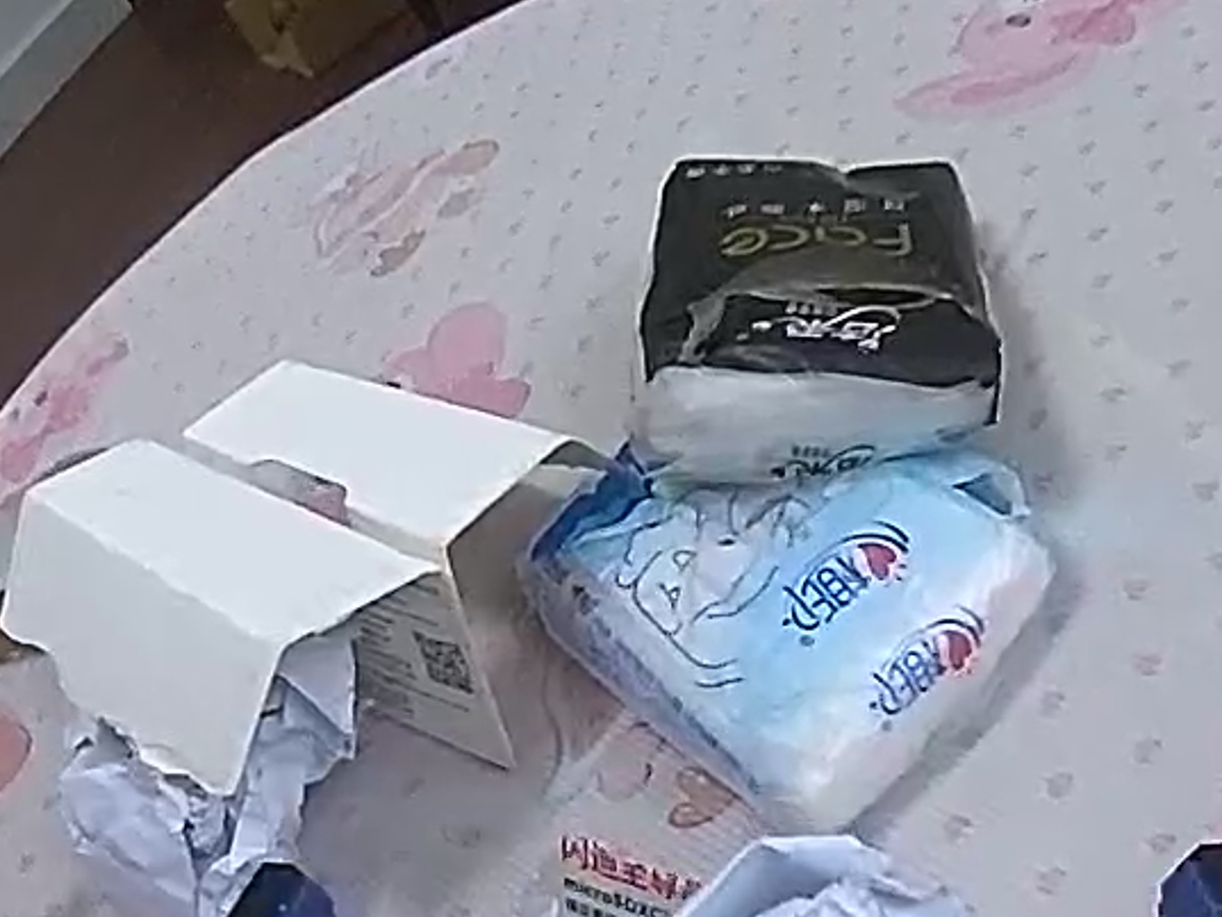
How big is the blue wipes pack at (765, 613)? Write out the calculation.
Real size ~ 5.1 cm
Edges: (664, 732), (896, 461)
Size in pixels = sqrt((896 - 664)**2 + (732 - 461)**2) = 357 px
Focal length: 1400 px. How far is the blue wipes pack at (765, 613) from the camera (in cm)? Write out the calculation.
Distance = focal length * real size / size in pixels = 1400 * 5.1 / 357 = 20.0 cm
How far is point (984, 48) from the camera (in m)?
0.299
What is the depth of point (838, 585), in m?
0.191
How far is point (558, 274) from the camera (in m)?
0.299
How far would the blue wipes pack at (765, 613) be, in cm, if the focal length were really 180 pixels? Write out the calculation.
Distance = focal length * real size / size in pixels = 180 * 5.1 / 357 = 2.6 cm
